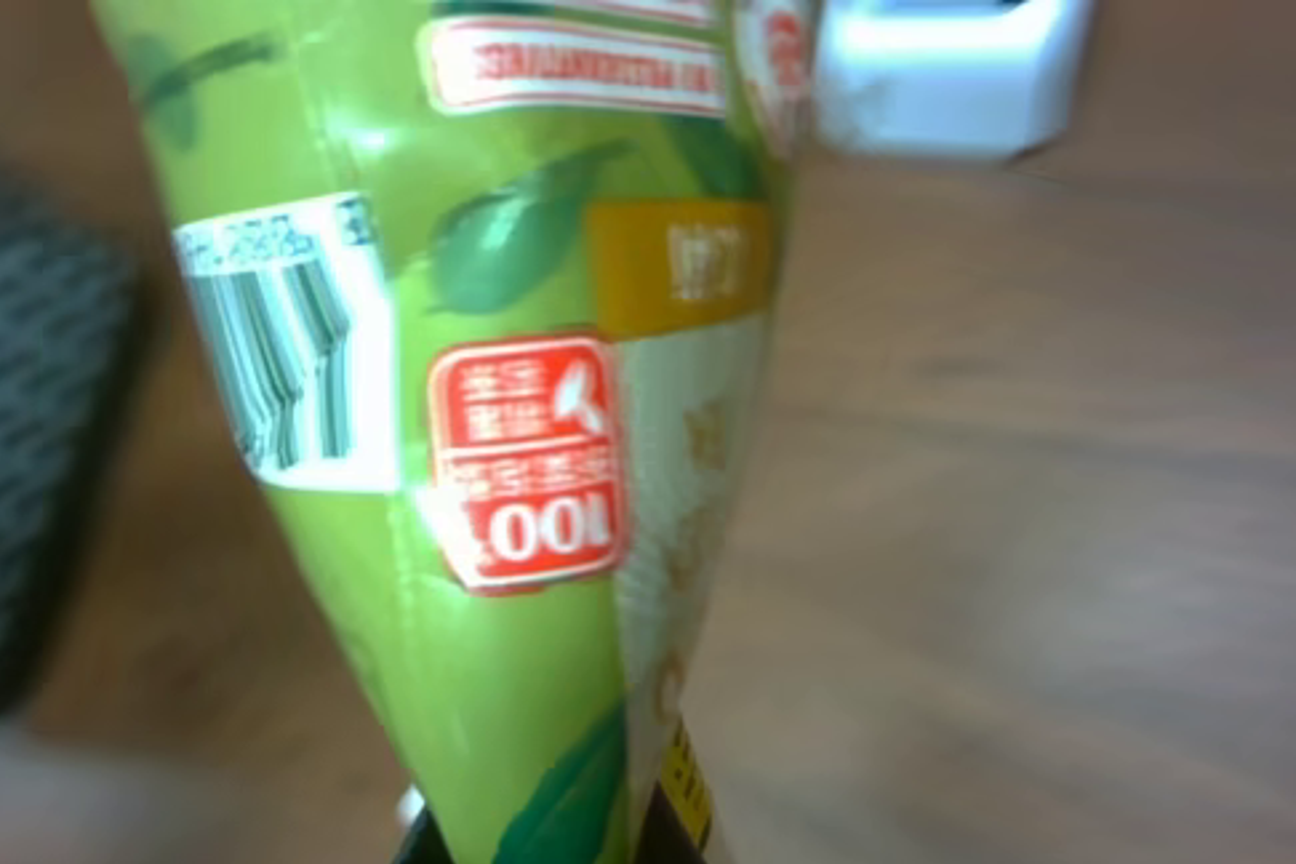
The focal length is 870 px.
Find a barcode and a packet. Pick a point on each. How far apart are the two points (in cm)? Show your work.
Barcode: at (278, 265), depth: about 6.0 cm
Packet: at (476, 177), depth: about 5.7 cm
Offset in the image plane: about 1.5 cm
Depth offset = 6.0 - 5.7 = 0.3 cm
Total distance = sqrt(offset in the image plane^2 + depth offset^2) = sqrt(1.5^2 + 0.3^2) = 1.5 cm
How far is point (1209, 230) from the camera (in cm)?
33.3
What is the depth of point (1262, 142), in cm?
33.2
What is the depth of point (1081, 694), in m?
0.312
